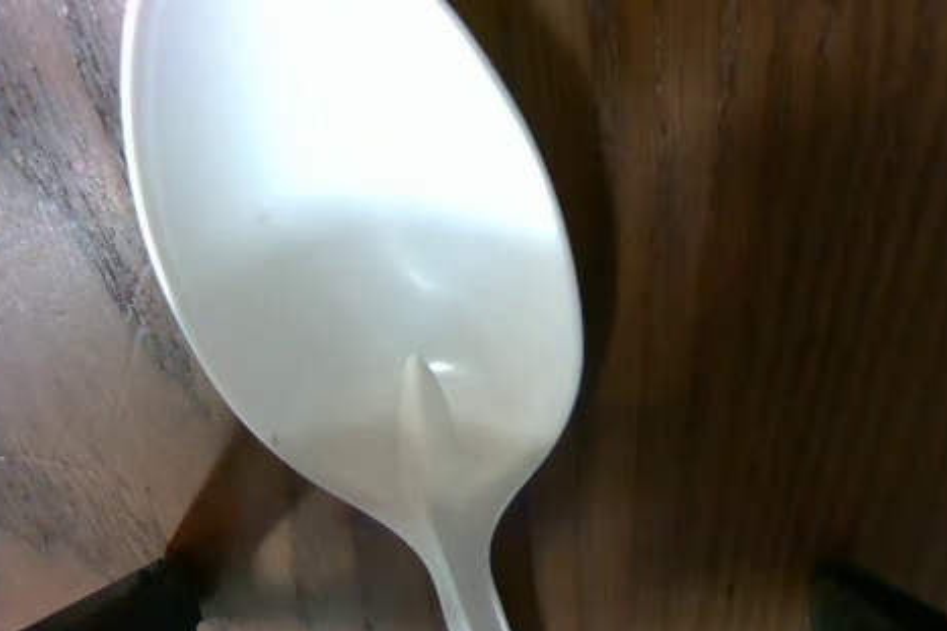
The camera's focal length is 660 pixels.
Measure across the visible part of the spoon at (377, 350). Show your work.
Actual size ≈ 4.0 cm
Opposite edges: (224, 397), (576, 291)
Size in the image = sqrt((576 - 224)^2 + (397 - 291)^2) = 368 px
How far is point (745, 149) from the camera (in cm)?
6.4
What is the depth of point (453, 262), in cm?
6.7
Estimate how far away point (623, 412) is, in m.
0.080
